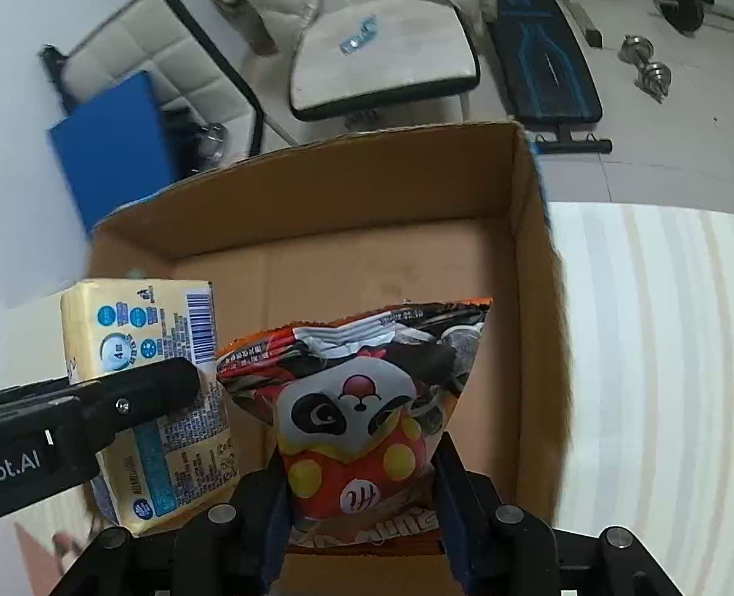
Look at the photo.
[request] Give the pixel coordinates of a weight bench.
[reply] x=546, y=69
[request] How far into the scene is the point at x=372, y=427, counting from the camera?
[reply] 8.9 cm
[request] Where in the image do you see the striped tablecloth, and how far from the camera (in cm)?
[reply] x=662, y=357, 22.3 cm
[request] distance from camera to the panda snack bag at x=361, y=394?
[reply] 8.8 cm
